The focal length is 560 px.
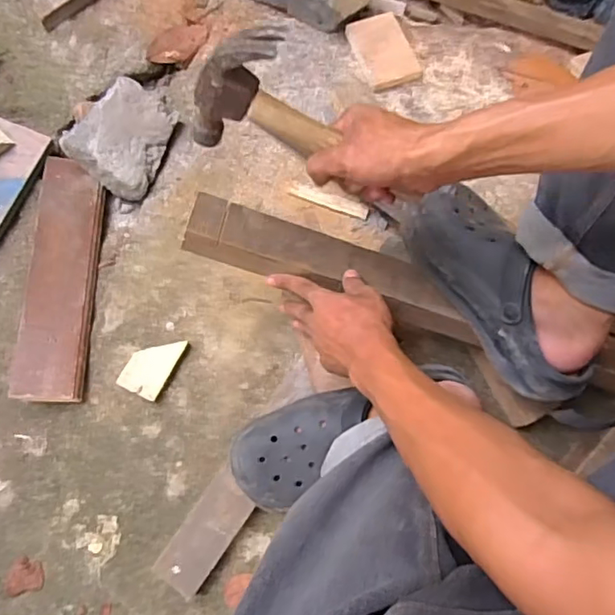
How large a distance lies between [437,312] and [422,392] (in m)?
0.245

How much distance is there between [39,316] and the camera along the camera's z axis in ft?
2.286

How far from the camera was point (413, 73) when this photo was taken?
2.848 ft

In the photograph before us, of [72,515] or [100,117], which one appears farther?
[100,117]

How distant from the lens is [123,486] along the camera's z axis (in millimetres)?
669

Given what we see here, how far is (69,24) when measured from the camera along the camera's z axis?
0.861m

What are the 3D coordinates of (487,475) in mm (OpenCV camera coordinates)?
(98, 94, 314)

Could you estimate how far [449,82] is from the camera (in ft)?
2.885

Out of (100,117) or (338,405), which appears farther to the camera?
(100,117)

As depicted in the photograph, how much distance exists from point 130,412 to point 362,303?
346 mm

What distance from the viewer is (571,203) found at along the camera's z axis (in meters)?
0.544

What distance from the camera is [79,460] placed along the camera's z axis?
0.677 m

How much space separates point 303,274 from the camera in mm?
603

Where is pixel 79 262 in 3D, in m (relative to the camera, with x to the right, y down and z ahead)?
(-0.310, -0.059, 0.745)

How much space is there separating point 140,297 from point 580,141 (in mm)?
540

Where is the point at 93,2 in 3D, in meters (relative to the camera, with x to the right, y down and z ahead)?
(-0.334, -0.467, 0.872)

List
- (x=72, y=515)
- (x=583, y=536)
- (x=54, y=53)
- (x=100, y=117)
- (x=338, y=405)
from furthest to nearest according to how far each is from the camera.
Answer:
(x=54, y=53) → (x=100, y=117) → (x=72, y=515) → (x=338, y=405) → (x=583, y=536)

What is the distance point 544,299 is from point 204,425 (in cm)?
41.6

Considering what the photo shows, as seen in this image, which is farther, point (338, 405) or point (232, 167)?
point (232, 167)

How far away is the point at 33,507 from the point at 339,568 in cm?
47.9

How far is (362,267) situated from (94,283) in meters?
0.369

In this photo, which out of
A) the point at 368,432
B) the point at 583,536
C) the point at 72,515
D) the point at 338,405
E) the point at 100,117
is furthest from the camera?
the point at 100,117

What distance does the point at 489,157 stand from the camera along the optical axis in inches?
17.23
